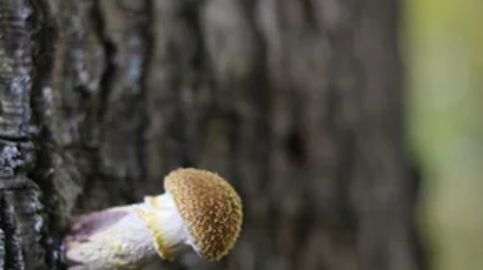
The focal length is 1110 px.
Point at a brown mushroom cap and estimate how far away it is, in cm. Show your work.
Position in the image: (206, 210)
Edges: (183, 169), (229, 250)
Span in the image = √((229 − 183)² + (250 − 169)²) = 93 px
Actual span ≈ 2.3 cm
Depth = focal length × actual span / span in the image = 1110 × 2.3 / 93 = 27.5 cm
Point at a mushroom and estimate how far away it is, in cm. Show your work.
Position in the image: (157, 227)
Edges: (64, 257), (239, 200)
Span in the image = √((239 − 64)² + (257 − 200)²) = 184 px
Actual span ≈ 4.7 cm
Depth = focal length × actual span / span in the image = 1110 × 4.7 / 184 = 28.4 cm
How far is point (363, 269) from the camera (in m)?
0.384
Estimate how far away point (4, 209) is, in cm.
28.2
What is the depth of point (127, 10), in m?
0.318
